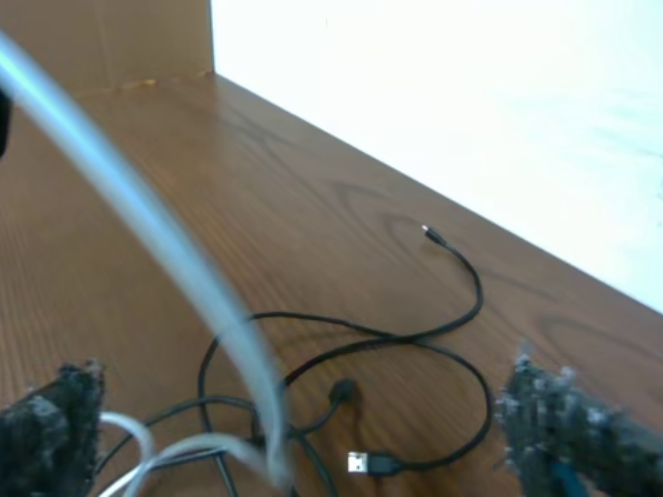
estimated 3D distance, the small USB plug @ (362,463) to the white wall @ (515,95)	39.7 centimeters.
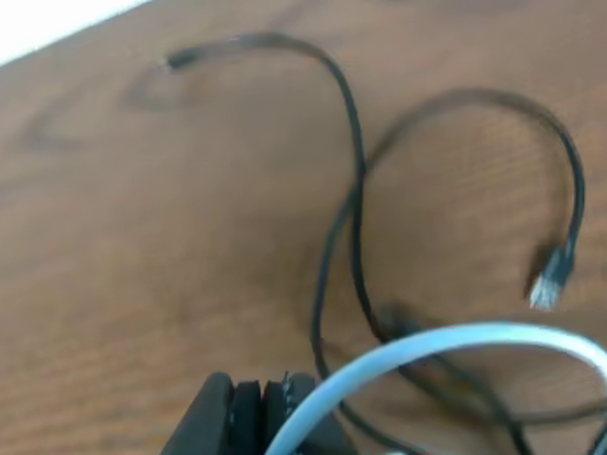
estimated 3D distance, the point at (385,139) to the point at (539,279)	12.1 centimeters.
